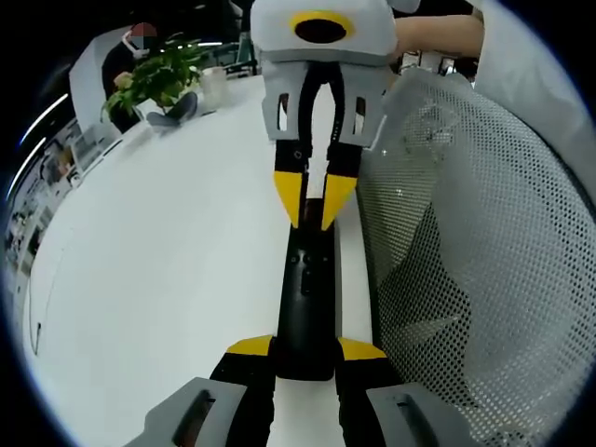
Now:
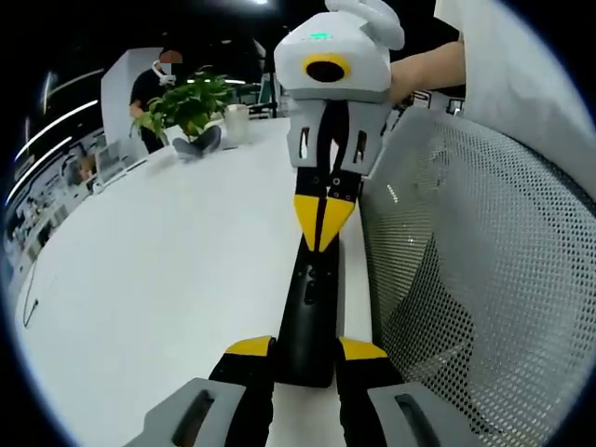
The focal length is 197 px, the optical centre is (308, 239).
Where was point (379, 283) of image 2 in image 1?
[375, 260]
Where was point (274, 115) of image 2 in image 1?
[254, 72]
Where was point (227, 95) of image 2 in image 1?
[202, 59]
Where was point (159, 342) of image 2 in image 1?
[162, 345]
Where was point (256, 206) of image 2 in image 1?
[239, 178]
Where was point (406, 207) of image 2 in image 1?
[403, 177]
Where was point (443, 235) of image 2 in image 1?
[444, 215]
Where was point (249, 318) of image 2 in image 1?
[244, 310]
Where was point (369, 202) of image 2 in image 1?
[363, 169]
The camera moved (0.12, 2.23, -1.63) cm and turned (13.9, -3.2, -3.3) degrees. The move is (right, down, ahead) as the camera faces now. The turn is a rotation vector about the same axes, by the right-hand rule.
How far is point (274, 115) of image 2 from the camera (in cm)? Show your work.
Match in image 1: (254, 72)
Lens distortion: too large to triangulate
Estimated depth ≈ 157.5 cm
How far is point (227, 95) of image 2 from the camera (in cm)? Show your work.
Match in image 1: (202, 59)
Lens distortion: too large to triangulate
Estimated depth ≈ 50.4 cm
